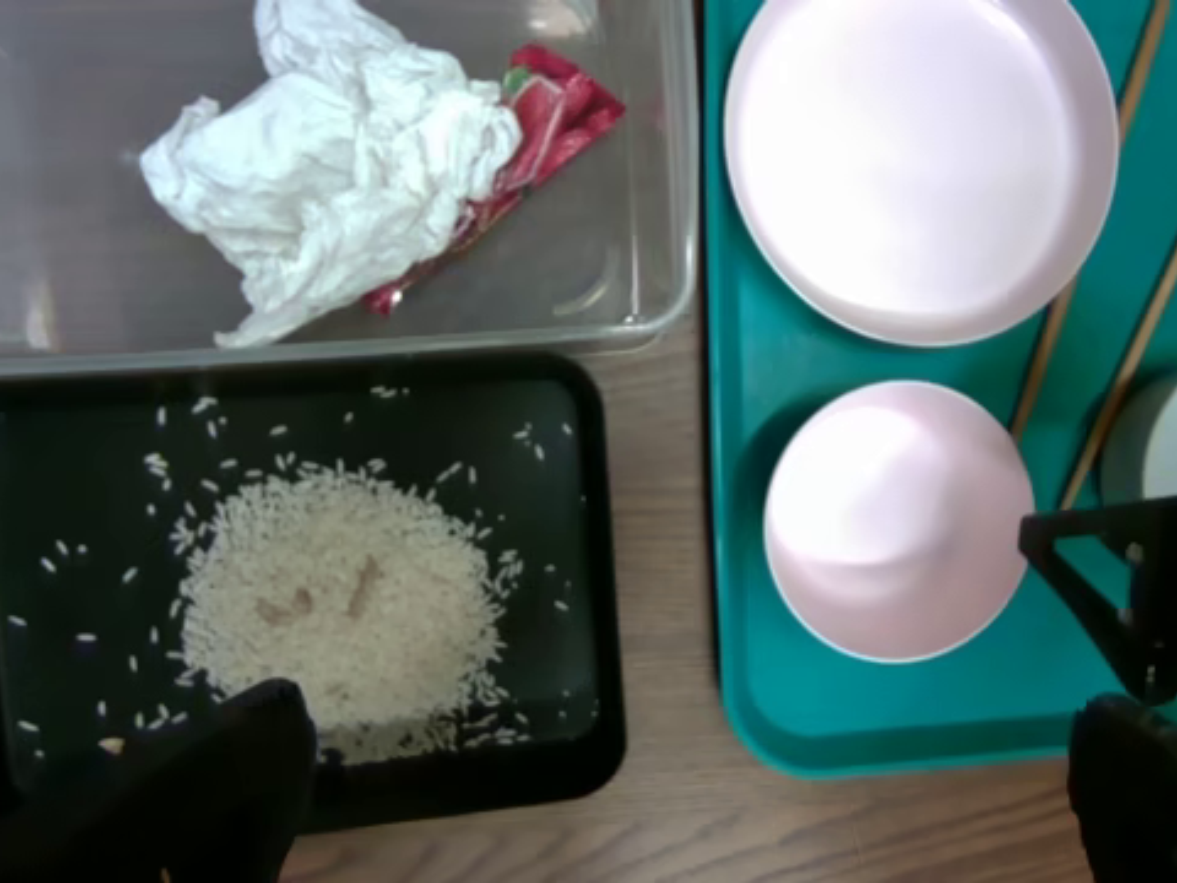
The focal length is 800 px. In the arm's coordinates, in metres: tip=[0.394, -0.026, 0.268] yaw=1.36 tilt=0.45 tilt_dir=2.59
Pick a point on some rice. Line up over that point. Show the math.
Rice: pixel (319, 611)
Going straight down, the gripper lands at: (598, 500)
Error right in the picture ≈ -0.121 m
Error up in the picture ≈ -0.049 m
Picture right, in the arm's axes = (cos(yaw), sin(yaw)) = (cos(1.36), sin(1.36)) = (0.209, 0.978)
Picture up, in the arm's axes = (-sin(yaw), cos(yaw)) = (-0.978, 0.209)
Move = error right · picture right + error up · picture up = -0.121 · (0.209, 0.978) + (-0.049) · (-0.978, 0.209) = (0.023, -0.129) m
Target = tip + move = (0.394, -0.026) + (0.023, -0.129) = (0.417, -0.155) m
Length of the move = √(0.023² + (-0.129)²) = 0.131 m
Lined up to begin with (within 0.02 m)? 0.131 ≥ 0.02, so no
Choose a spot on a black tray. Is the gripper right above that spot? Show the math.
Black tray: pixel (38, 445)
Going straight down, the gripper lands at: (598, 500)
Error right in the picture ≈ -0.232 m
Error up in the picture ≈ 0.024 m
Picture right, in the arm's axes = (cos(yaw), sin(yaw)) = (cos(1.36), sin(1.36)) = (0.209, 0.978)
Picture up, in the arm's axes = (-sin(yaw), cos(yaw)) = (-0.978, 0.209)
Move = error right · picture right + error up · picture up = -0.232 · (0.209, 0.978) + 0.024 · (-0.978, 0.209) = (-0.072, -0.222) m
Target = tip + move = (0.394, -0.026) + (-0.072, -0.222) = (0.322, -0.248) m
Length of the move = √((-0.072)² + (-0.222)²) = 0.233 m
Lined up (within 0.02 m)? 0.233 ≥ 0.02, so no
